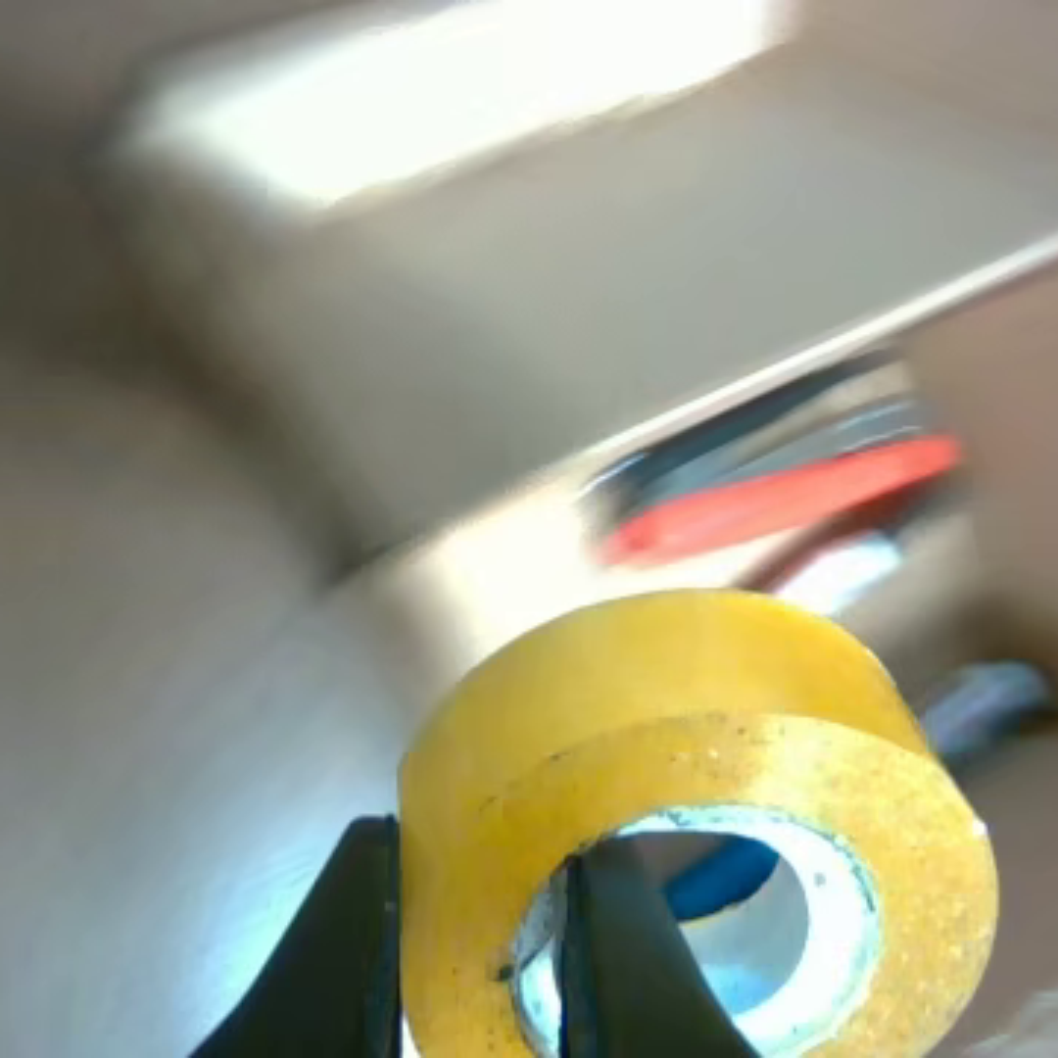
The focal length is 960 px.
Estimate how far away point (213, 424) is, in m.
0.247
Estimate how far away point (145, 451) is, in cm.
24.2
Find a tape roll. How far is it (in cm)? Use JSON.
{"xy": [695, 709], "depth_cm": 7.4}
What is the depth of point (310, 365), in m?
0.254
